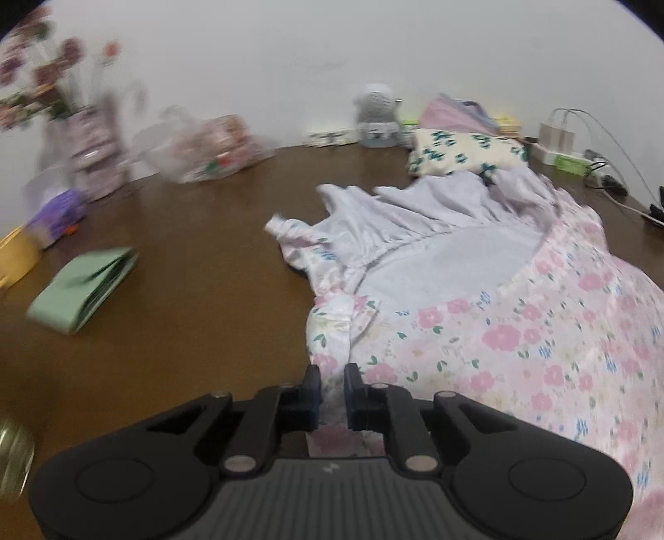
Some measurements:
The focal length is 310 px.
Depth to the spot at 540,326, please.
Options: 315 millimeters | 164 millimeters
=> 164 millimeters
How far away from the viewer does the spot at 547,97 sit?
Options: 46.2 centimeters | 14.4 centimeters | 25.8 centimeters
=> 46.2 centimeters
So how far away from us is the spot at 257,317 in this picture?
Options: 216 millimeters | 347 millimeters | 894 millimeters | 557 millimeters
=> 216 millimeters
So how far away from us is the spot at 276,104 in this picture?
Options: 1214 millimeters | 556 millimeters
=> 556 millimeters
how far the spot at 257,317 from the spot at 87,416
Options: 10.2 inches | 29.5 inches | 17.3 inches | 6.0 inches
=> 6.0 inches
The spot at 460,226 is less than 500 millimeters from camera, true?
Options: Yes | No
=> Yes
